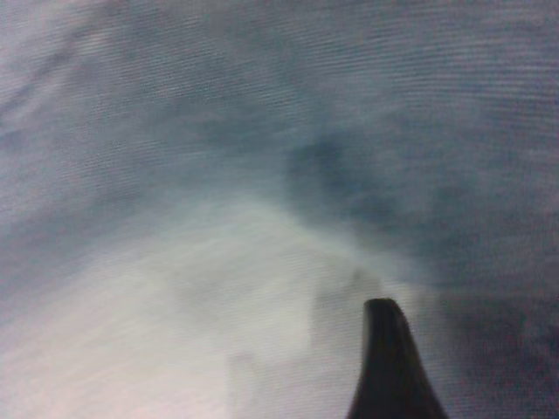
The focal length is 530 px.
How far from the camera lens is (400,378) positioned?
0.301 ft

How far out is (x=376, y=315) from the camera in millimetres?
115

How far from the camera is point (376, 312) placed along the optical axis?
11.6cm
